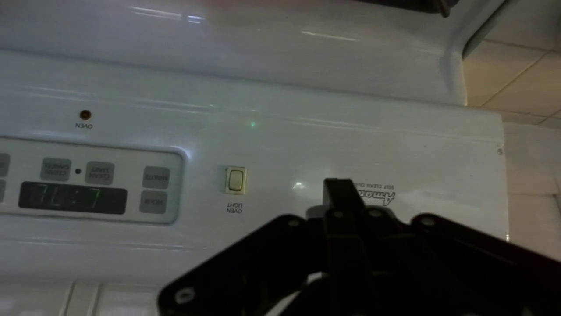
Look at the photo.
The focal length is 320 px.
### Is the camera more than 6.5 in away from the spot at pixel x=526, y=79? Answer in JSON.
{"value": true}

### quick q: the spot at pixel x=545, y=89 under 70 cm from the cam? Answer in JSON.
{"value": true}

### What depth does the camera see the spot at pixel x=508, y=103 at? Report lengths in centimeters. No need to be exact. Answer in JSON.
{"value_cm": 44}

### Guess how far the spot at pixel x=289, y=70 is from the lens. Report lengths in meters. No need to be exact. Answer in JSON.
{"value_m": 0.33}

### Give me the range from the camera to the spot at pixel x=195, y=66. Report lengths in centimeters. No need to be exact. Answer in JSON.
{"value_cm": 32}

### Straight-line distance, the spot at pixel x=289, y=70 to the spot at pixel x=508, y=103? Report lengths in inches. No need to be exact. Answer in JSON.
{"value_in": 13}

